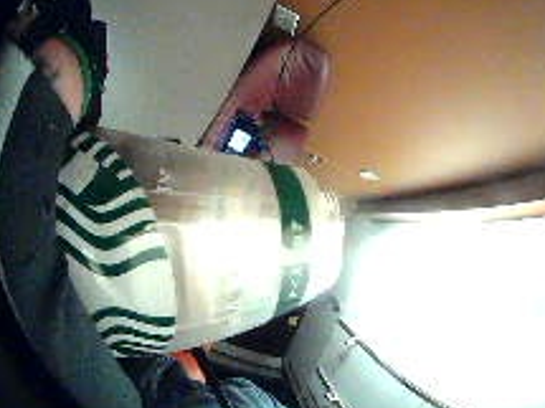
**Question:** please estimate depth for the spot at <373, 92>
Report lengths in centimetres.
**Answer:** 68

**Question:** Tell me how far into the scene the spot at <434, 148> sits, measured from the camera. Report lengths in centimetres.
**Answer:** 77

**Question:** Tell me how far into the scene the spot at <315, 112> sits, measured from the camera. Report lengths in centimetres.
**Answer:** 101

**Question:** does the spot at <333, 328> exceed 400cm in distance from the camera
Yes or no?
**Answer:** No

